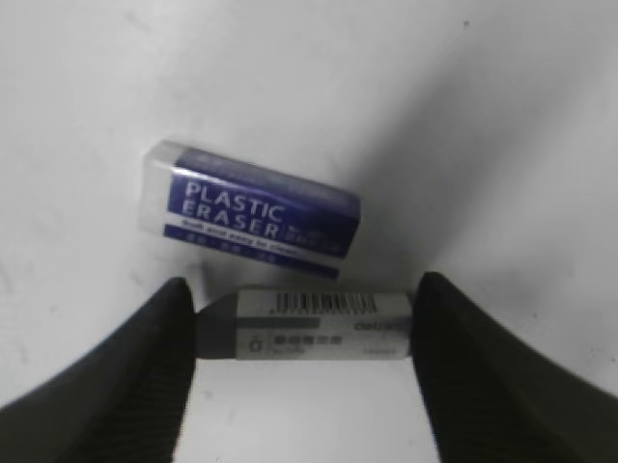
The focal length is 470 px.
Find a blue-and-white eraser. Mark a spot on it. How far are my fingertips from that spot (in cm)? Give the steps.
Where the fingertips would meet: at (306, 312), depth: about 12.1 cm
Blue-and-white eraser: at (207, 200), depth: about 10.8 cm
Forward = object depth - fingertip depth = 10.8 - 12.1 = -1.3 cm
Right of the fingertips: about -2.3 cm
Down from the fingertips: about -2.9 cm
Straight-line distance = sqrt(forward^2 + right^2 + down^2) = sqrt((-1.3)^2 + (-2.3)^2 + (-2.9)^2) = 3.9 cm
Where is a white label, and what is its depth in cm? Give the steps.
Position in the image: (284, 325)
Edge pixels: (237, 324), (409, 324)
Apparent size = 409 - 237 = 172 px
True size: about 4.2 cm
Distance from the camera = focal length * true size / apparent size = 470 * 4.2 / 172 = 11.5 cm
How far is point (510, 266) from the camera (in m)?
0.124
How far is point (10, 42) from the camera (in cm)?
10.1
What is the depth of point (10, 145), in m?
0.114
